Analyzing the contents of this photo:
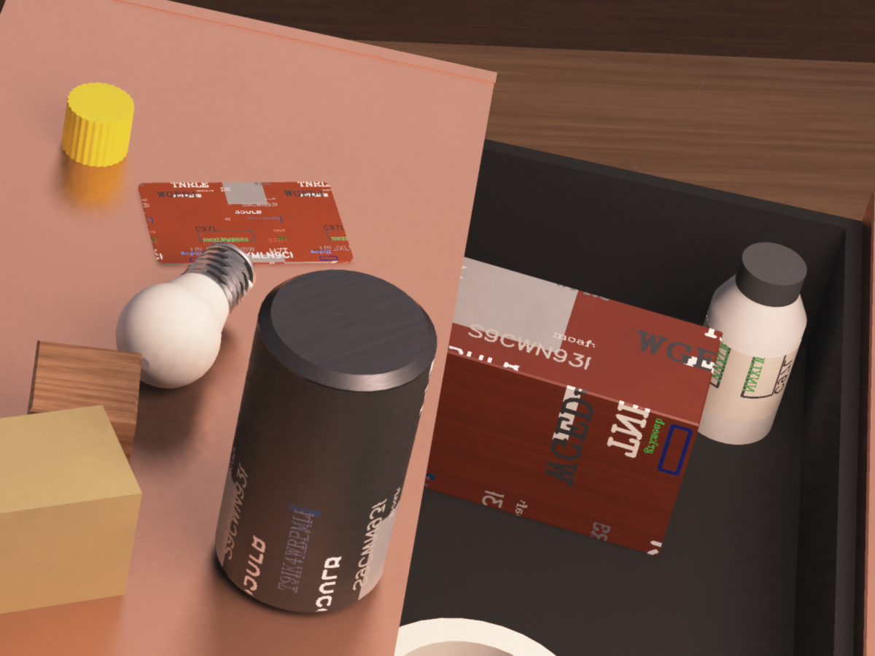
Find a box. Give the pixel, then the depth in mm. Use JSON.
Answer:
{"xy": [568, 406], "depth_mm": 1409}

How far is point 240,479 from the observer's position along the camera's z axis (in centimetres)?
121.5

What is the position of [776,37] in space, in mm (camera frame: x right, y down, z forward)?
(371, -318, 3582)

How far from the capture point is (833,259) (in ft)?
5.080

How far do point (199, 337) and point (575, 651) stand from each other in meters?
0.226

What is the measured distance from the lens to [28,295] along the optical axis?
1.351 metres

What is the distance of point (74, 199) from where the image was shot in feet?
4.606

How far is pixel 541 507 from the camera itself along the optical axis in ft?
4.750

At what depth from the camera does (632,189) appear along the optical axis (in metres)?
1.536

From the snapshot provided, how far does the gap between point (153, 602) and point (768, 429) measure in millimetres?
396

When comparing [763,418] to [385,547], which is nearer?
[385,547]

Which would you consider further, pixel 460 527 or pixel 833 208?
pixel 833 208

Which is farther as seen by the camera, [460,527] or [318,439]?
[460,527]

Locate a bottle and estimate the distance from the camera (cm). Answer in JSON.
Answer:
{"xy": [754, 342], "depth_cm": 147.8}

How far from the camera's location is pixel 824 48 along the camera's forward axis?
3.582 metres

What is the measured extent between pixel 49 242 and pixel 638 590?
29.8 centimetres

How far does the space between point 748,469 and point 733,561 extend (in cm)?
6.4

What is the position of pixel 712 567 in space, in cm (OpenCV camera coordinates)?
(12.2, 10.6, 145.2)

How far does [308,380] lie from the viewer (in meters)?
1.164
